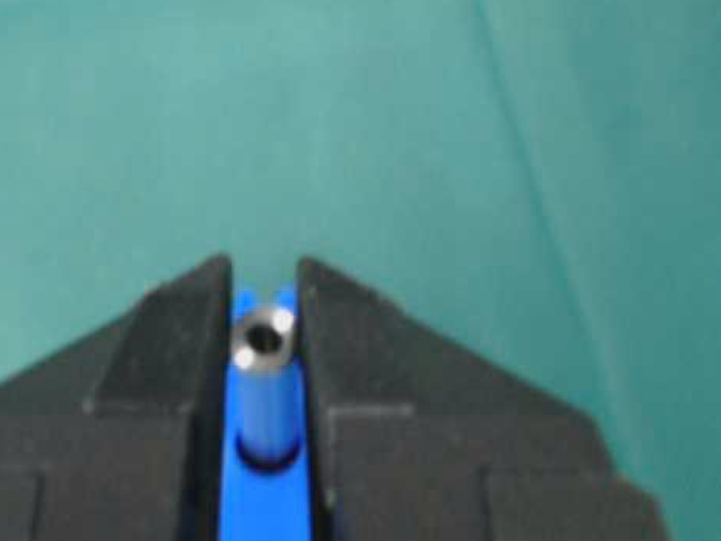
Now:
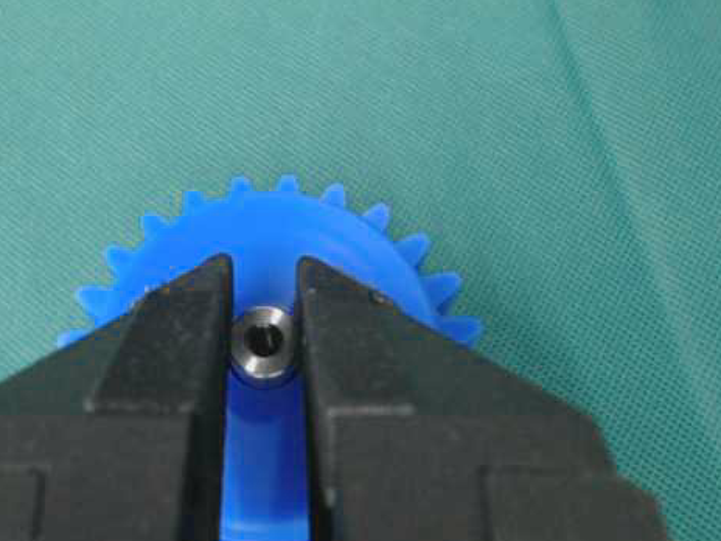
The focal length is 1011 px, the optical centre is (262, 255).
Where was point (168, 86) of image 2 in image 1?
[180, 198]
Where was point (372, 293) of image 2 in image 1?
on the gripper
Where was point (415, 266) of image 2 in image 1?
hidden
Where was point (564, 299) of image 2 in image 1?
hidden
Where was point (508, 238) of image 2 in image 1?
[474, 324]
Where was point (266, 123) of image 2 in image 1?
[265, 229]
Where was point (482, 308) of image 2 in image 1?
hidden
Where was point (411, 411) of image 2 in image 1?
on the gripper
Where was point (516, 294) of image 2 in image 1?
hidden
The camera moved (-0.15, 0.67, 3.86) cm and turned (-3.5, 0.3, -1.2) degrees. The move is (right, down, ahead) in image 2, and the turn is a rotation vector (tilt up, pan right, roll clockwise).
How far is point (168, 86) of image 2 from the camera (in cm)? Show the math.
Same point in image 1: (180, 198)
Lens distortion: small
With the camera's turn undone = (180, 198) rotated by (3.5, -0.3, 1.2) degrees = (176, 134)
Disparity in y = 134 − 86 = 48 px
Pixels from centre = 134 − 255 = -121 px
Depth = (focal length × move down − pixels from centre × move ahead) ÷ disparity = (1011 × 0.67 − (-121) × 3.86) ÷ 48 = (677.37 − (-467.06)) ÷ 48 = 1144.43 ÷ 48 = 23.8 cm
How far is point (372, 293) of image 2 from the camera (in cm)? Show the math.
Same point in image 1: it moves with the camera, so can't triangulate
Depth by eye ≈ 13.4 cm
